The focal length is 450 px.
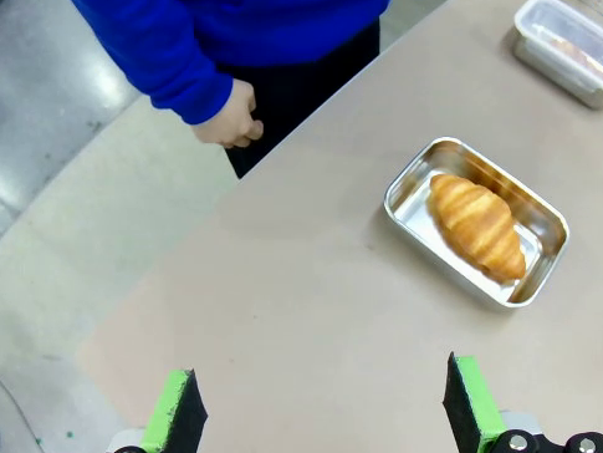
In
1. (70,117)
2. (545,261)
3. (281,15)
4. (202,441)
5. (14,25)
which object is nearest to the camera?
(202,441)

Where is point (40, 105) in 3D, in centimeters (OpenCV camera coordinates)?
(-124.4, -58.5, 185.4)

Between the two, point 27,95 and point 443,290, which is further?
point 27,95

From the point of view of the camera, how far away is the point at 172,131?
1702 mm

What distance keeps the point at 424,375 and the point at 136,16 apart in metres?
0.47

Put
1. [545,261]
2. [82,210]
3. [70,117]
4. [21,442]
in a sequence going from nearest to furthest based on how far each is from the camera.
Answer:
[545,261] < [21,442] < [82,210] < [70,117]

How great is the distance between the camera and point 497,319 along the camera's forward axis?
0.45 metres

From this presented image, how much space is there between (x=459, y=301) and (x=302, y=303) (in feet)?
0.55

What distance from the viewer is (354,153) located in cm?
53.8

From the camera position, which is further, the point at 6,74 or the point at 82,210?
the point at 6,74

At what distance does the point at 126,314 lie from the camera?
47.5 centimetres

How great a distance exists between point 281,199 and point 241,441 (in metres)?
0.27

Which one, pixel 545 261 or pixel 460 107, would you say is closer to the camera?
pixel 545 261

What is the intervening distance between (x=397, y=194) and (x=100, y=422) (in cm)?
129.2

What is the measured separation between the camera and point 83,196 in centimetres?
162.2

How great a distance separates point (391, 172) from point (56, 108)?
1861mm

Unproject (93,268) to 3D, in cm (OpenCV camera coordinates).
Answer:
(-74.5, 14.4, 150.0)

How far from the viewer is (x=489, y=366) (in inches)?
16.80

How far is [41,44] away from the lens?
2055mm

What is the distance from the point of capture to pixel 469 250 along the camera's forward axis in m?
0.46

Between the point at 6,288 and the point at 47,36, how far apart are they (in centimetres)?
143.5

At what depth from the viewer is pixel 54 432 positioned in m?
1.27

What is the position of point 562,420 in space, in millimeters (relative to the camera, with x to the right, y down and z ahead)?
(279, 206, 395)
